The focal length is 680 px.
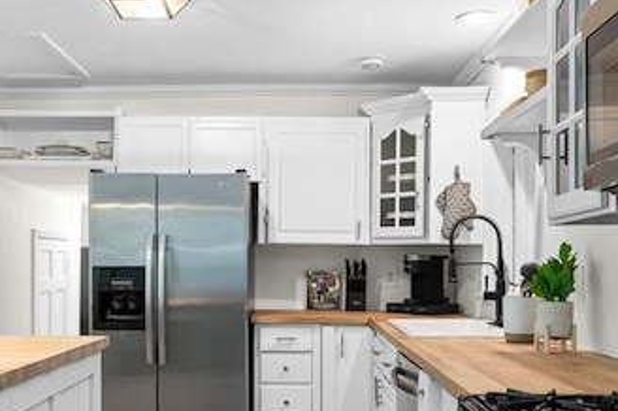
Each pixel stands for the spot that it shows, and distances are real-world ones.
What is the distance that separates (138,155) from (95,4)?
1.28 m

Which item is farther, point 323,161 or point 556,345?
point 323,161

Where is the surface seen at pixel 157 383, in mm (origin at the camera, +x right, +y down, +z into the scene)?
(-904, 1060, 3928)

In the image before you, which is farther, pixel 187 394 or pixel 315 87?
pixel 315 87

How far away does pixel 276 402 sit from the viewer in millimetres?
4092

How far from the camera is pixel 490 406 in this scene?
4.68 ft

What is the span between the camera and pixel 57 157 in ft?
15.0

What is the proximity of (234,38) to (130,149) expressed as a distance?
113 cm

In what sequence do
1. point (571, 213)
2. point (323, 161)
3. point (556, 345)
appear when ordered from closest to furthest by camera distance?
point (571, 213), point (556, 345), point (323, 161)

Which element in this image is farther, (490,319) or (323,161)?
(323,161)

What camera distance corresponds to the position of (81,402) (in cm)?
241

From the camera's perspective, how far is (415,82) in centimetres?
475

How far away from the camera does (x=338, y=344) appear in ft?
13.5

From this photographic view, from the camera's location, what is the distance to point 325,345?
4.13 meters

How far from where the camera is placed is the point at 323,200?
4526 millimetres

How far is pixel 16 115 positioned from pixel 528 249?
3.37 metres

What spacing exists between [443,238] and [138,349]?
1.98 m

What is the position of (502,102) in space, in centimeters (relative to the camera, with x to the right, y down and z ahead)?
(111, -58, 406)

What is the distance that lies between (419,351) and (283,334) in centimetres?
186

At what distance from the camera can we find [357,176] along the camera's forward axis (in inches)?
179

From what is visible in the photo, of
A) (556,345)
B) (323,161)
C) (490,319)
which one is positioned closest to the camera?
(556,345)

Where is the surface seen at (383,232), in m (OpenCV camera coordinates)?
(0.48, 0.19, 4.45)

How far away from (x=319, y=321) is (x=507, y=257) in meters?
1.17
